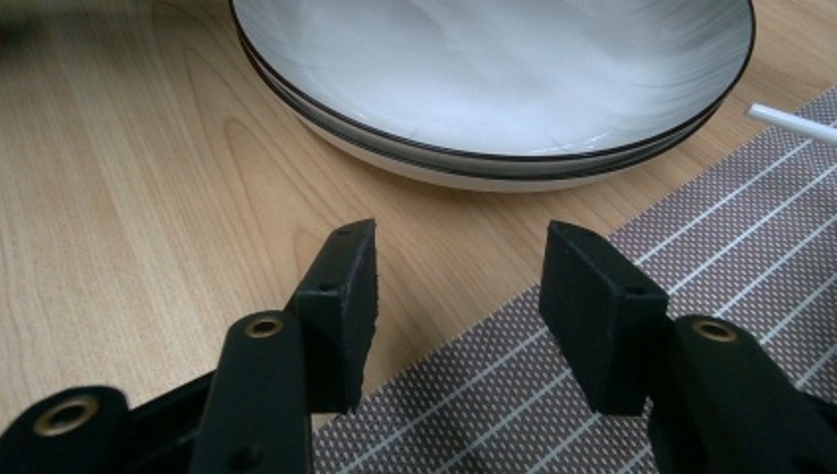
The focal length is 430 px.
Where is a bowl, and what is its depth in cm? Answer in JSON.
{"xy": [486, 93], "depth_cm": 16.2}
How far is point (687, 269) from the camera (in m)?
0.136
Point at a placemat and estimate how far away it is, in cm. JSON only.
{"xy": [484, 411], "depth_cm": 11.2}
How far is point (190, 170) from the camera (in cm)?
15.0
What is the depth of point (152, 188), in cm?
14.6
